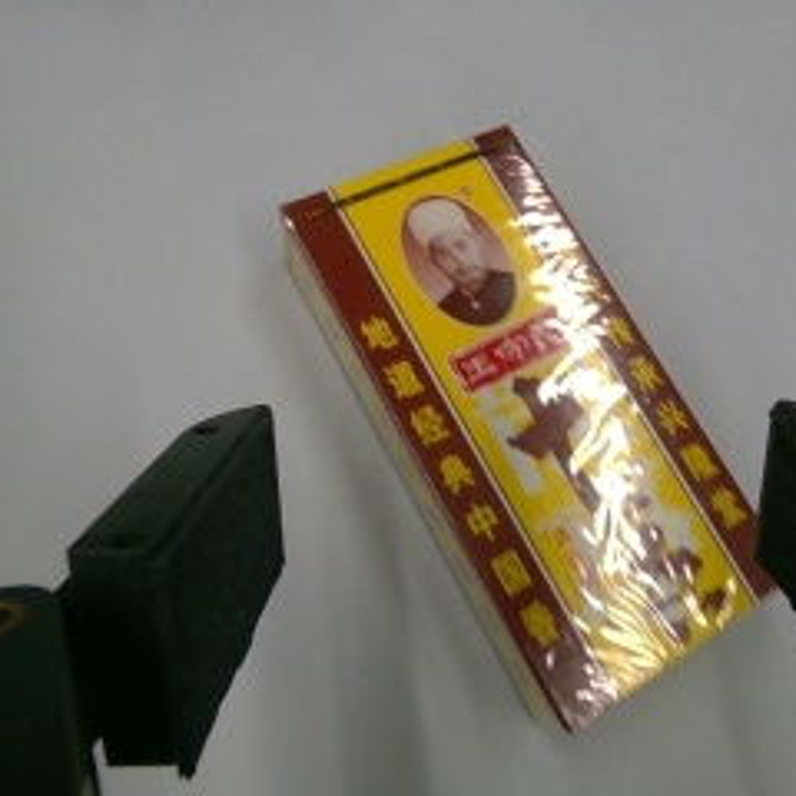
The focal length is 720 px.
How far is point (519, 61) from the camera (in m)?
0.210
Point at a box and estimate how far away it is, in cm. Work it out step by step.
Pixel: (575, 489)
Endpoints: (397, 167), (670, 664)
Size in pixels = √((670 - 397)² + (664 - 167)²) = 567 px
Physical size ≈ 12.0 cm
Distance = focal length · physical size / size in pixels = 720 · 12.0 / 567 = 15.2 cm
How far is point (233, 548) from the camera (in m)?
0.081
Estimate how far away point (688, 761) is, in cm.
15.9
